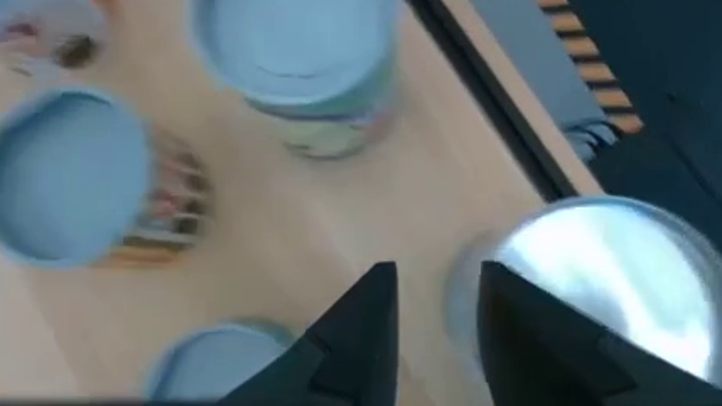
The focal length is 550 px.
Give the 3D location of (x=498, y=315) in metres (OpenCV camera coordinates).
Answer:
(0.023, 0.019, 0.089)

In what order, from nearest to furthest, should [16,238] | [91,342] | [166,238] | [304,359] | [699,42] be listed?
1. [304,359]
2. [16,238]
3. [166,238]
4. [91,342]
5. [699,42]

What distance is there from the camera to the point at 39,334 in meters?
0.291

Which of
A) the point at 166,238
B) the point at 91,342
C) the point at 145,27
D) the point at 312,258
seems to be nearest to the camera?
the point at 166,238

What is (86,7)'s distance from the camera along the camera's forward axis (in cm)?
24.1

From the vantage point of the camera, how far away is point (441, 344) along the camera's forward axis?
22.9 cm

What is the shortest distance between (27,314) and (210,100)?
154 millimetres

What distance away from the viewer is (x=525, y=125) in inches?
10.41

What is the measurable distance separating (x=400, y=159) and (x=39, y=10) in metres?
0.157

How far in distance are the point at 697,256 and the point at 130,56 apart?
0.805 feet

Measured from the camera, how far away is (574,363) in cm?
6.5

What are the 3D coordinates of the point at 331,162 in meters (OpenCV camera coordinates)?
(-0.013, -0.018, 0.245)

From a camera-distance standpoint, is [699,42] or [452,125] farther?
[699,42]

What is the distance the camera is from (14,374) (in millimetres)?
289

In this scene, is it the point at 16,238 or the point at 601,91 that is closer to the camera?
the point at 16,238

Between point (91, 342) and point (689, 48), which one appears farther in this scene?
point (689, 48)

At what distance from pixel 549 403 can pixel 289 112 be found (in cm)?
12.8

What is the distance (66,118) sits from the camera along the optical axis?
0.658ft

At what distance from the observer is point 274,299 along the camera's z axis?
23.9cm

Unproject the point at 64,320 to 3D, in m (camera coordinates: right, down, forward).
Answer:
(-0.154, 0.061, 0.291)

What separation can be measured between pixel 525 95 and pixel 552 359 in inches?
8.96

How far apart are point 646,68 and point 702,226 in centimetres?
62.2

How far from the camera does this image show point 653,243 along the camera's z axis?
13.6cm
